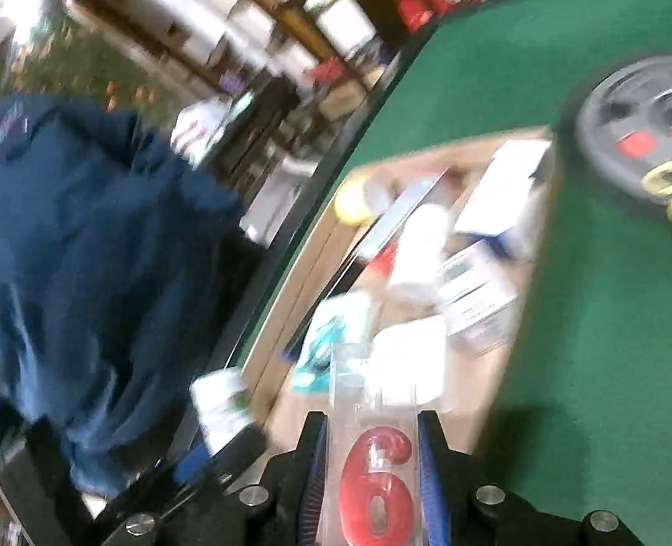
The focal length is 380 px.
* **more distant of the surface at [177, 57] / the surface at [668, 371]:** The surface at [177, 57].
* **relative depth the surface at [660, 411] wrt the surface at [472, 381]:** -77 millimeters.
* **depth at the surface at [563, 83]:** 284 millimeters.
